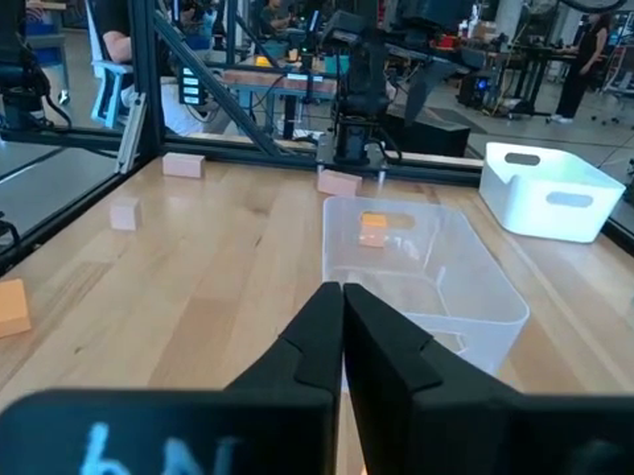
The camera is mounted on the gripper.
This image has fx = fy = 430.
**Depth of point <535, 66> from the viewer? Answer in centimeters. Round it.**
~423 centimeters

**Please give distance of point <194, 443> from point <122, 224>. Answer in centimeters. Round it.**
~52 centimeters

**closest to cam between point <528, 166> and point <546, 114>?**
point <528, 166>

